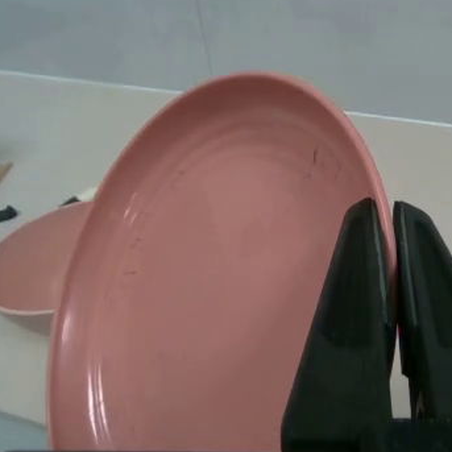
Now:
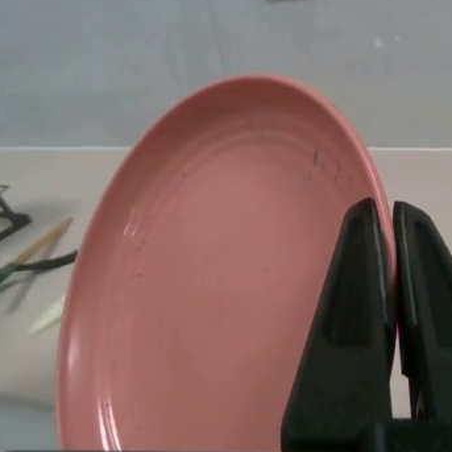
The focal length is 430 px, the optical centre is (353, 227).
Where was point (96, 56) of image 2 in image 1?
out of view
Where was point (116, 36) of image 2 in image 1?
out of view
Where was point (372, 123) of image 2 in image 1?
[356, 86]
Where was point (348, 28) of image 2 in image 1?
out of view
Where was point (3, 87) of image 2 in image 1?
out of view
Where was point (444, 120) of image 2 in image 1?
[436, 92]
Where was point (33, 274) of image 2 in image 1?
out of view
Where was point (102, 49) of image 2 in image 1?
out of view
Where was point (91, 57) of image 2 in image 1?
out of view
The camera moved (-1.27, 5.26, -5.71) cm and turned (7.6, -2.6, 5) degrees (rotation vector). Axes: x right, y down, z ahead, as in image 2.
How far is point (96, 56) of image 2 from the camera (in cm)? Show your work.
In image 1: out of view, so can't triangulate
Estimated depth ≈ 84.6 cm
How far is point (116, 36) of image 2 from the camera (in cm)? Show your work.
In image 1: out of view, so can't triangulate
Estimated depth ≈ 81.1 cm
